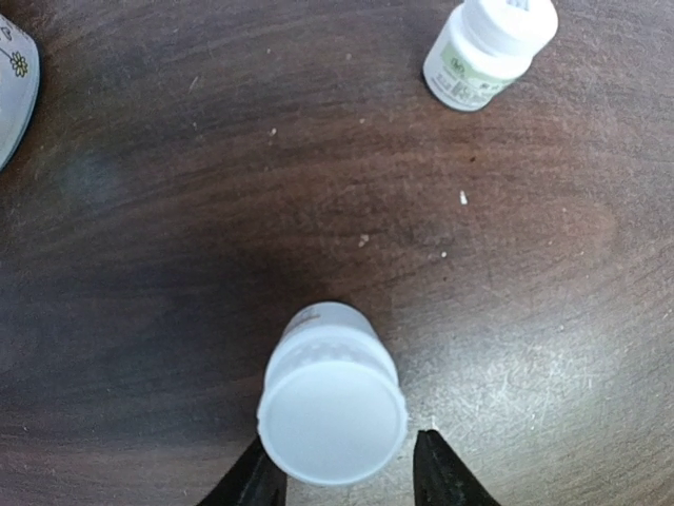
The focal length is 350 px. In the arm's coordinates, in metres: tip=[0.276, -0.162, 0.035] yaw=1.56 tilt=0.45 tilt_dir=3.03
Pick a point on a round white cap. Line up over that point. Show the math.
Round white cap: at (333, 419)
Where the gripper would land: (346, 411)
Error right in the image ≈ -0.005 m
Error up in the image ≈ 0.023 m (measured parallel to the ground, though from here the point appears below the landing spot)
Image right, in the arm's axes = (cos(yaw), sin(yaw)) = (cos(1.56), sin(1.56)) = (0.011, 1.000)
Image up, in the arm's axes = (-sin(yaw), cos(yaw)) = (-1.000, 0.011)
Move = error right × image right + error up × image up = -0.005 × (0.011, 1.000) + 0.023 × (-1.000, 0.011) = (-0.023, -0.005) m
Target = tip + move = (0.276, -0.162) + (-0.023, -0.005) = (0.253, -0.167) m
Length of the move = √((-0.023)² + (-0.005)²) = 0.024 m
Already lined up (within 0.02 m)? 0.024 ≥ 0.02, so no
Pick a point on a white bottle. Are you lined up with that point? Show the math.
White bottle: at (488, 42)
Where the gripper would land: (346, 411)
Error right in the image ≈ 0.037 m
Error up in the image ≈ 0.113 m
Image right, in the arm's axes = (cos(yaw), sin(yaw)) = (cos(1.56), sin(1.56)) = (0.011, 1.000)
Image up, in the arm's axes = (-sin(yaw), cos(yaw)) = (-1.000, 0.011)
Move = error right × image right + error up × image up = 0.037 × (0.011, 1.000) + 0.113 × (-1.000, 0.011) = (-0.113, 0.038) m
Target = tip + move = (0.276, -0.162) + (-0.113, 0.038) = (0.163, -0.124) m
Length of the move = √((-0.113)² + 0.038²) = 0.119 m
Lined up (within 0.02 m)? 0.119 ≥ 0.02, so no
